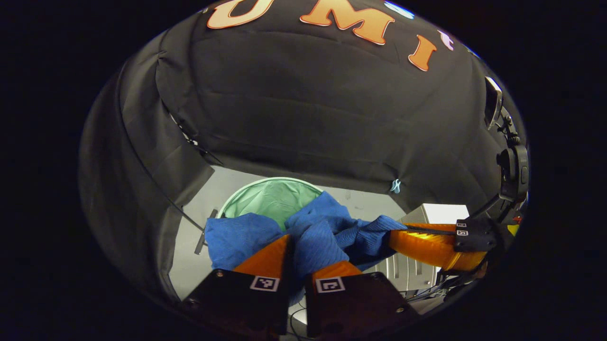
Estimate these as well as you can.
the point at (x=216, y=200) distance from lens: 24 inches
the point at (x=252, y=111) observed depth: 21 inches
nearer of the point at (x=262, y=114) and the point at (x=373, y=194): the point at (x=262, y=114)
shallower of the point at (x=266, y=94) and the point at (x=326, y=282): the point at (x=326, y=282)
the point at (x=208, y=208) distance from viewpoint: 22 inches
